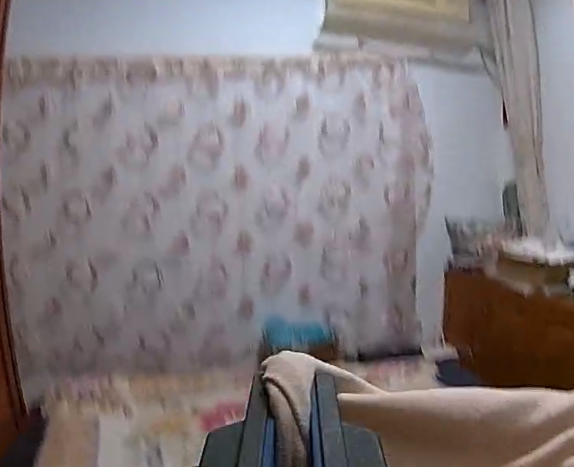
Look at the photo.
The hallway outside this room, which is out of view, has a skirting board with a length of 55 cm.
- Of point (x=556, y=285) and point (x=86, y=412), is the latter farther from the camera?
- no
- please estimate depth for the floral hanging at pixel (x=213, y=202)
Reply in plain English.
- Maybe 2.18 m.
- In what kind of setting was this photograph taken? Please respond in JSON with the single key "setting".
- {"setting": "bedroom"}
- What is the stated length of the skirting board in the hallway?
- The stated length of the skirting board is 55 cm.
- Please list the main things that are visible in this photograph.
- Patterned curtain, beige cloth, gripper, bed, wooden cabinet, air conditioner
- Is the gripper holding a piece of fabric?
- Yes, it is.
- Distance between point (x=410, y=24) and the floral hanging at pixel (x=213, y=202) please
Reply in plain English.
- Around 1.34 m.
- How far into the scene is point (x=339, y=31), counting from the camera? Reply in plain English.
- The depth is 2.26 m.
